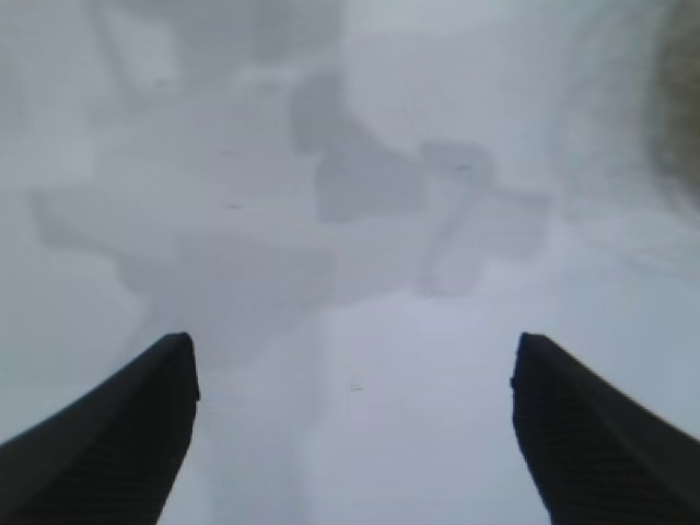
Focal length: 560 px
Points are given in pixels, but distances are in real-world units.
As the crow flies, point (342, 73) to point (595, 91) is 8.0 cm.
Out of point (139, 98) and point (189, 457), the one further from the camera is point (189, 457).
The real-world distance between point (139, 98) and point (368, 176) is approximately 7.9 cm.
